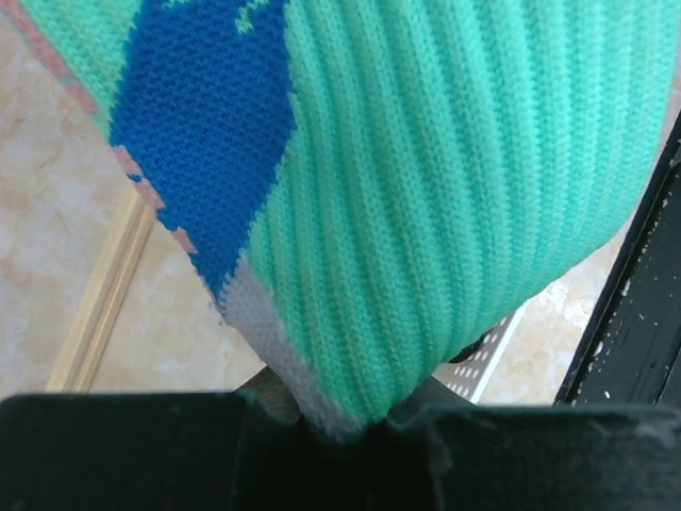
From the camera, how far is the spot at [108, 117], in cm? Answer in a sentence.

The spot at [108, 117] appears at a camera distance of 6.2 cm.

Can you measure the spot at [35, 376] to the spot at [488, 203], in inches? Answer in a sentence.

Measured in 3D, the distance from the spot at [35, 376] to the spot at [488, 203] is 18.1 in.

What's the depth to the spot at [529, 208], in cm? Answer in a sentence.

In this image, the depth of the spot at [529, 208] is roughly 6.2 cm.

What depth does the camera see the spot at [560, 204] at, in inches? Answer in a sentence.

Looking through the camera, the spot at [560, 204] is about 2.5 in away.

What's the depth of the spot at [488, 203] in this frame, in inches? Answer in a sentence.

In camera coordinates, the spot at [488, 203] has a depth of 2.4 in.

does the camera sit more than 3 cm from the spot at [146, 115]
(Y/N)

Y.

